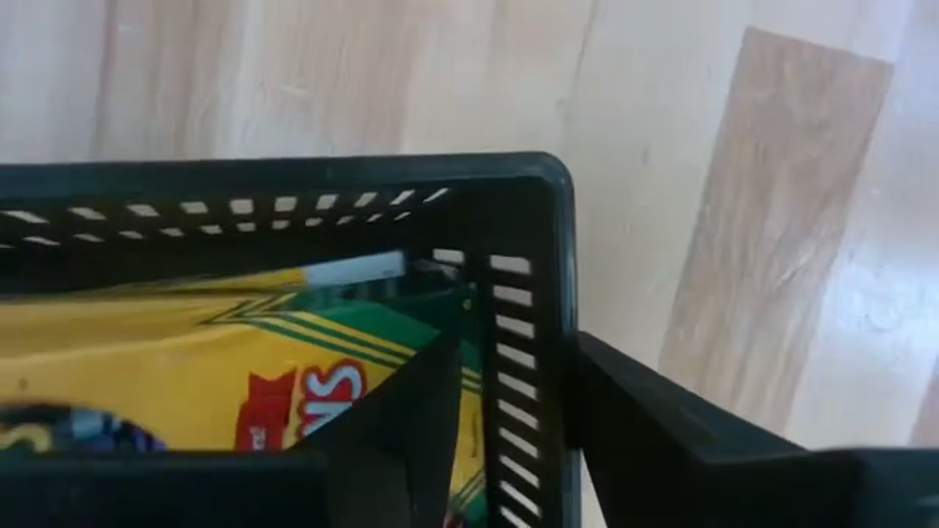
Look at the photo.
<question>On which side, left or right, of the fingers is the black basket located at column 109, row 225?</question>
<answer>Horizontally, the black basket located at column 109, row 225 is offset from the gripper to the left.</answer>
